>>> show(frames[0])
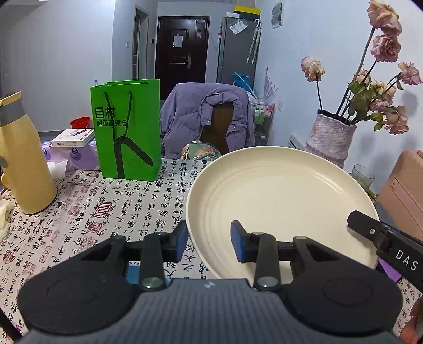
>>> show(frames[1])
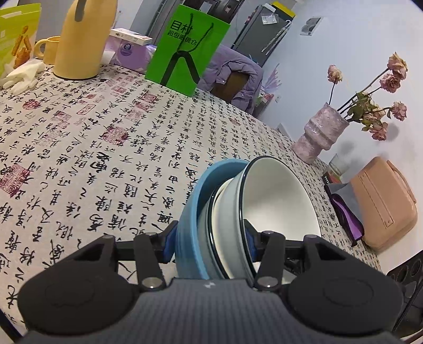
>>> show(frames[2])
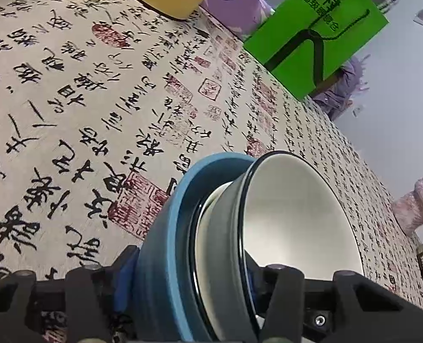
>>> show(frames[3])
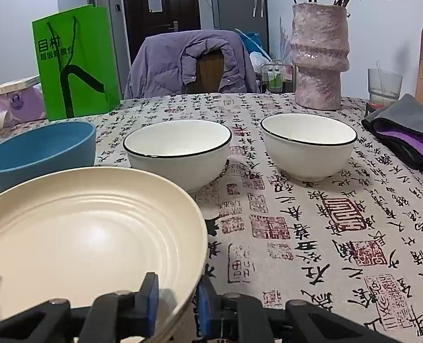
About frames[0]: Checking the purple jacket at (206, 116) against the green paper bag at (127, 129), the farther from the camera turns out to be the purple jacket.
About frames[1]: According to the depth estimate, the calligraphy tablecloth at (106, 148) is 30 cm from the camera.
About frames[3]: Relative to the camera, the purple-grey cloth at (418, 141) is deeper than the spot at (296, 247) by 13 cm.
